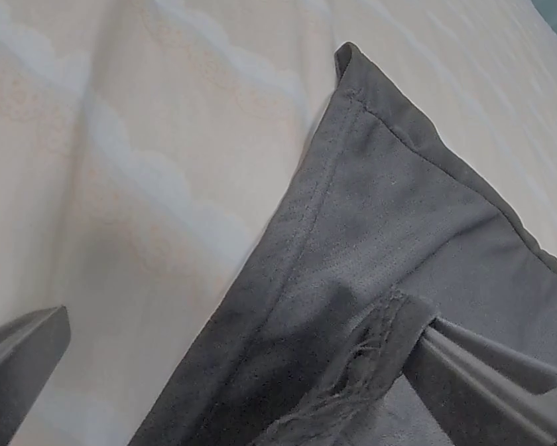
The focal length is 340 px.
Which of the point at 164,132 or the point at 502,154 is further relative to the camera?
the point at 502,154

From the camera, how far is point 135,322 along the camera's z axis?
104 millimetres

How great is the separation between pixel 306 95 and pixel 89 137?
10.6 centimetres

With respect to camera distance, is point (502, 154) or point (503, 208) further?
point (502, 154)

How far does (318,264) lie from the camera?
0.448ft

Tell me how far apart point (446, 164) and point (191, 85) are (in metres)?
0.157

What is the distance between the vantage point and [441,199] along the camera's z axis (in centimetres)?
19.0

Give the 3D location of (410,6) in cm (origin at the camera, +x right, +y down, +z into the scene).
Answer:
(13.2, -19.5, 27.6)

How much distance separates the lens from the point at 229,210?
0.428 feet

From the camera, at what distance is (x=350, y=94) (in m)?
0.169

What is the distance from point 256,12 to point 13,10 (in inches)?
4.97

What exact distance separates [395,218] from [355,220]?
27 mm

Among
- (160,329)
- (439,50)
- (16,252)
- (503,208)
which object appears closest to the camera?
(16,252)

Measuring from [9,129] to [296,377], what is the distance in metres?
0.130

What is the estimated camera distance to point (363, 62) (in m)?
0.179

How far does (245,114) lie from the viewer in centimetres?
14.5

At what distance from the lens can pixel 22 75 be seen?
9.6cm

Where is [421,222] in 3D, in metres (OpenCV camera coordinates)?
(0.073, 0.001, 0.175)

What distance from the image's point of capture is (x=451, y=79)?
0.882ft

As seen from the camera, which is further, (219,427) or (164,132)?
(164,132)

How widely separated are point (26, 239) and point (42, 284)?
0.014 metres

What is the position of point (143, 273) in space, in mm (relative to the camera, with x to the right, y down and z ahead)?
(-44, 18, 109)

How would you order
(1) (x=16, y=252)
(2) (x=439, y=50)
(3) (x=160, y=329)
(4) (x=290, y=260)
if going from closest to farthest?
(1) (x=16, y=252)
(3) (x=160, y=329)
(4) (x=290, y=260)
(2) (x=439, y=50)
